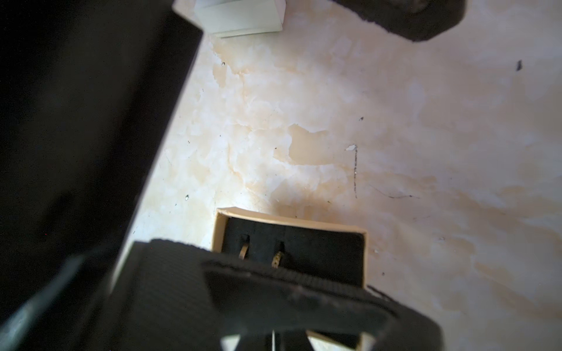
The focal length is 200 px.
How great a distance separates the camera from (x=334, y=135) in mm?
146

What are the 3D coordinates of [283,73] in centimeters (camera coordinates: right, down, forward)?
(0.8, -7.7, 17.0)

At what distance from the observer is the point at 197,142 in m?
0.19

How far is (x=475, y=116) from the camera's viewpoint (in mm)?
120

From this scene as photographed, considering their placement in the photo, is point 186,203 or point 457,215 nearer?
point 457,215

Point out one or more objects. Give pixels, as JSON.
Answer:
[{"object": "lidless tan box", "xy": [289, 220]}]

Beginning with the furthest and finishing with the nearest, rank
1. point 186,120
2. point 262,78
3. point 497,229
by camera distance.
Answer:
point 186,120, point 262,78, point 497,229

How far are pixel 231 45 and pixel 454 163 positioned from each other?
20.3cm

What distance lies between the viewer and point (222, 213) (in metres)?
0.11

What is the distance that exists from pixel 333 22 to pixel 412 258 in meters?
0.17

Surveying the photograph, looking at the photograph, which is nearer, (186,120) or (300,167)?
(300,167)

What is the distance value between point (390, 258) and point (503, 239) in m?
0.06

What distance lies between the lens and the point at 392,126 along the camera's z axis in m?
0.13

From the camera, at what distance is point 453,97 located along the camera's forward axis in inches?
4.93

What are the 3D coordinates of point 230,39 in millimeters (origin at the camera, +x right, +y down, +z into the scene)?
(-43, -121, 197)

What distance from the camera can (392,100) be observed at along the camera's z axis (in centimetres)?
13.7

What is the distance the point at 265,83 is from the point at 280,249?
0.433ft

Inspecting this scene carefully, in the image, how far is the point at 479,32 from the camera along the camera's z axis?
127mm
